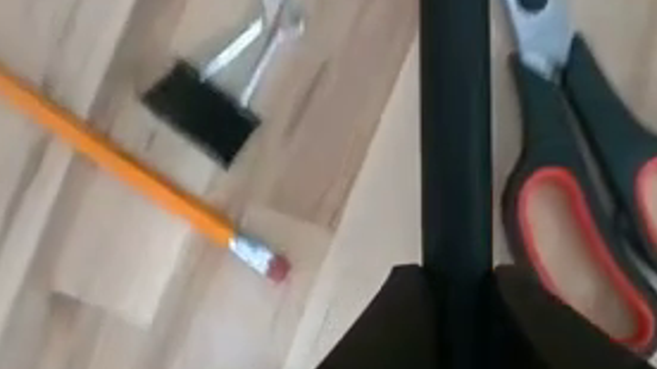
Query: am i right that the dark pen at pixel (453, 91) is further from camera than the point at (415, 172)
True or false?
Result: False
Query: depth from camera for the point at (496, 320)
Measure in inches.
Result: 3.6 in
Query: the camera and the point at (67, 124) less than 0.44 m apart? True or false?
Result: True
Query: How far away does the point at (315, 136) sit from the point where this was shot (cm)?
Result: 24.4 cm
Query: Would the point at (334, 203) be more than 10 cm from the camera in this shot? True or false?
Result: True
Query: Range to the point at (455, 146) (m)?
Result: 0.099 m
